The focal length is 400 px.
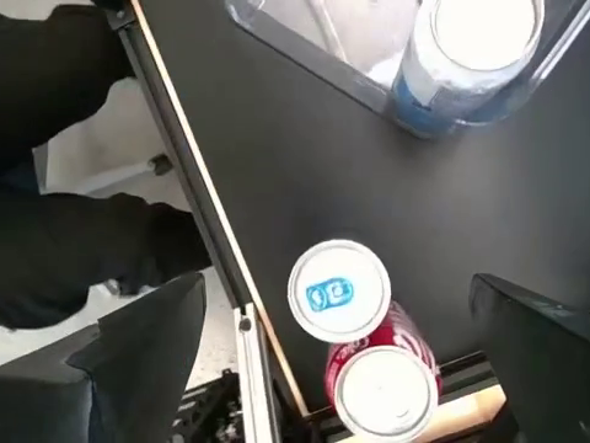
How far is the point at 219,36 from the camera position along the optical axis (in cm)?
33.9

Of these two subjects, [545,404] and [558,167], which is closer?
[545,404]

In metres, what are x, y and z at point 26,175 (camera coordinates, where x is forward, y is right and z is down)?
(0.726, -0.488, -0.084)

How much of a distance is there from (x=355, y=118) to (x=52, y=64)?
51.2 centimetres

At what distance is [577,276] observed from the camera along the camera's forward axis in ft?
0.986

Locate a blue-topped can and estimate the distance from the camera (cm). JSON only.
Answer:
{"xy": [338, 293], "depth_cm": 19.5}

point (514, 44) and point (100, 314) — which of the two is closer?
point (514, 44)

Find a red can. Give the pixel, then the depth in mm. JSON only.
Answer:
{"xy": [384, 382], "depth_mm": 206}

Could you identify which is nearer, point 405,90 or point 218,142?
point 405,90

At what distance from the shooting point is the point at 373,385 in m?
0.207

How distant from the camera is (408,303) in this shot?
1.040ft

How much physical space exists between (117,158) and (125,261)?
64.6 centimetres

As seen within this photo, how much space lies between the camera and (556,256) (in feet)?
0.992

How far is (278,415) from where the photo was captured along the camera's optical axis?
12.23 inches

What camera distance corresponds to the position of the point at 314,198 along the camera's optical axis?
1.078 feet

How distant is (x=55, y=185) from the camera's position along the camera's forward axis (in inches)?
46.40

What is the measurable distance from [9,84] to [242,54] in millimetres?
459

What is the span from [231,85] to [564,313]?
0.310 metres

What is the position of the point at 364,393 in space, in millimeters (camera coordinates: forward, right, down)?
(207, 36, 90)
